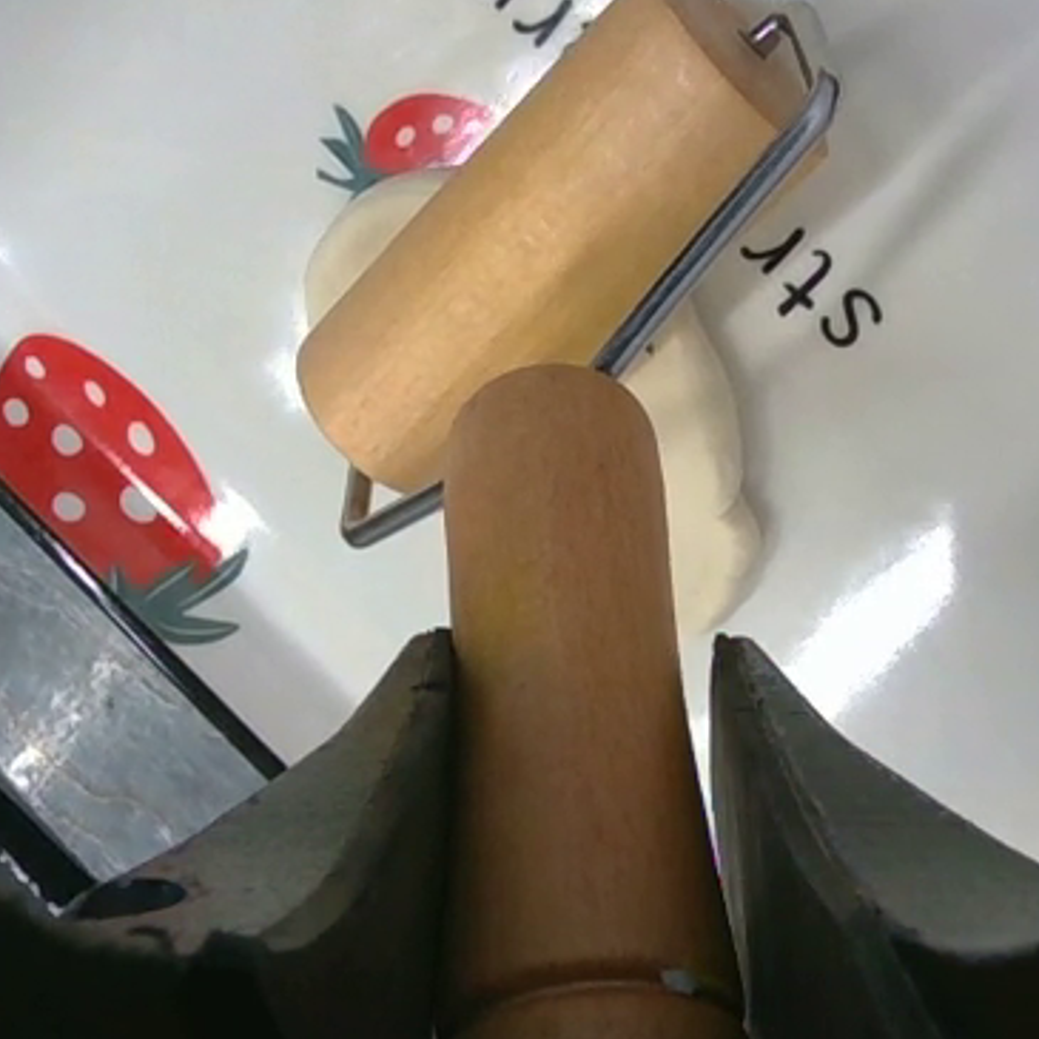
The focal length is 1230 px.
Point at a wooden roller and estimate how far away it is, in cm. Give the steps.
Location: (508, 280)
Edge pixels: (348, 456), (746, 21)
Apparent size = sqrt((746 - 348)**2 + (456 - 21)**2) = 590 px
Actual size ~ 9.6 cm
Distance from the camera = focal length * actual size / apparent size = 1230 * 9.6 / 590 = 20.0 cm
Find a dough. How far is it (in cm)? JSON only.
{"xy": [676, 380], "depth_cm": 22.9}
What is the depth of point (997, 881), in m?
0.077
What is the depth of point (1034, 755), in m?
0.237
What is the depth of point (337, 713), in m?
0.283
